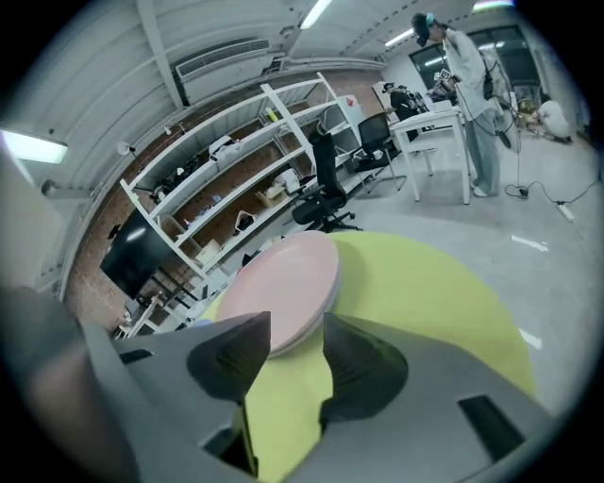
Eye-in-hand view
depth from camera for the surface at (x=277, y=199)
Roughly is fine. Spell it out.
one hundred sixty-four centimetres
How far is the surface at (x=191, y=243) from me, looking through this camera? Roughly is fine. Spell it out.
one hundred eighty centimetres
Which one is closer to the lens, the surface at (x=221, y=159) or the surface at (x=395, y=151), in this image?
the surface at (x=221, y=159)
